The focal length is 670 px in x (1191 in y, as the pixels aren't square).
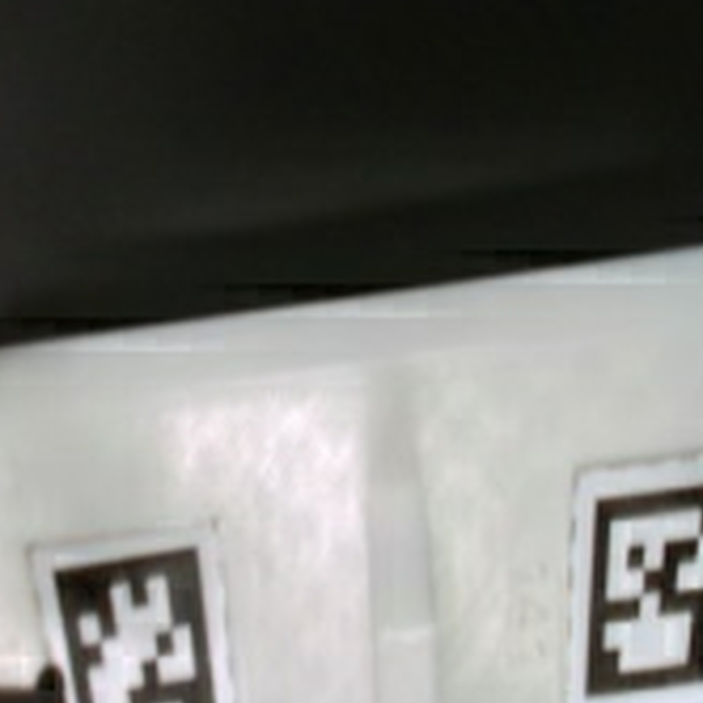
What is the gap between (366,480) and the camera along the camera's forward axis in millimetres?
90

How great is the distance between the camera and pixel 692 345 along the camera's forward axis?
0.087 m

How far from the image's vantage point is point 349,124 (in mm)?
93

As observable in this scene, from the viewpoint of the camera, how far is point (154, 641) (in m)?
0.094

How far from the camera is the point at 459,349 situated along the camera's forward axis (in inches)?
3.43

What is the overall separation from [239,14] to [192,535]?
40mm

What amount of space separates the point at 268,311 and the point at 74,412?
27 mm

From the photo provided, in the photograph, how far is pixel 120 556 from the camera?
0.092 meters

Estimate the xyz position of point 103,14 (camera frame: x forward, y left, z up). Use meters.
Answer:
(0.090, 0.033, 0.025)

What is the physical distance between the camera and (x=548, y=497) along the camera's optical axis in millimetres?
91

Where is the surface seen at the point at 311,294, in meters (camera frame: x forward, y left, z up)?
(0.099, 0.006, 0.005)

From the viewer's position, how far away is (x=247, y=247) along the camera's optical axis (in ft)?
0.319

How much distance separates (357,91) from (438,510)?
3.4 centimetres

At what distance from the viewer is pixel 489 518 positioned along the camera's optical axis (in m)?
0.092

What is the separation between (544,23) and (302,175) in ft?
0.115

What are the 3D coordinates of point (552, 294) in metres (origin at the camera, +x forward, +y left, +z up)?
(0.092, -0.028, 0.004)

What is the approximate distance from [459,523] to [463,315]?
0.053ft

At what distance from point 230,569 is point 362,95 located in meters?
0.041
